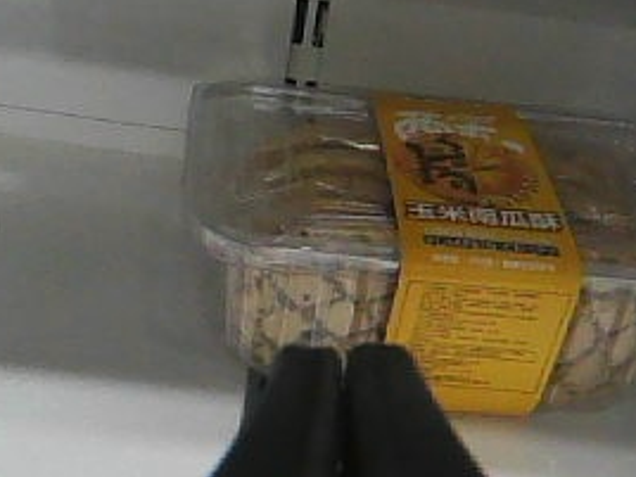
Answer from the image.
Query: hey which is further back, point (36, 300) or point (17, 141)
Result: Point (17, 141).
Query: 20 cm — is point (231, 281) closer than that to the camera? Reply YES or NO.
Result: NO.
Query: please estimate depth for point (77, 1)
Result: 64.2 cm.
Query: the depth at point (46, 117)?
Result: 67.6 cm.
